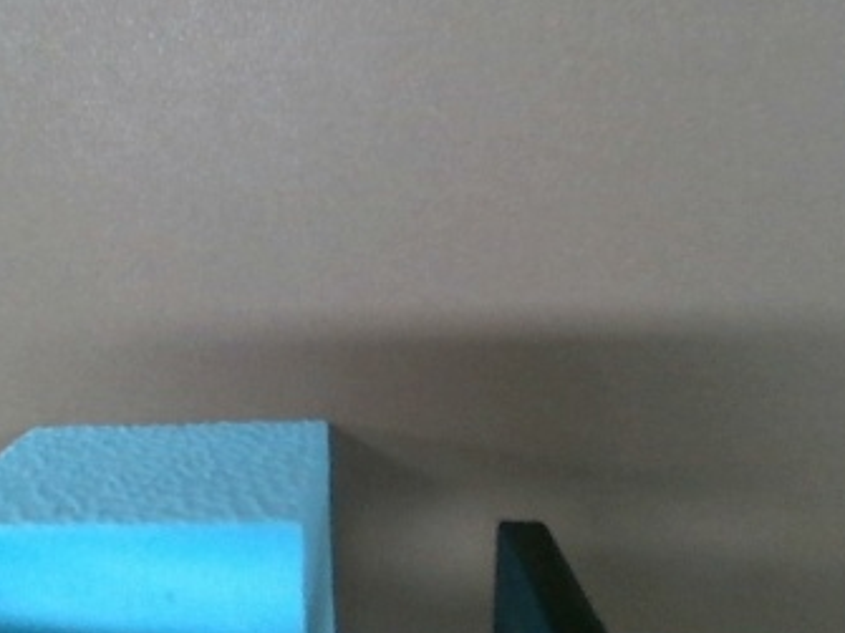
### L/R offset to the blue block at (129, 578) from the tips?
left by 11 millimetres

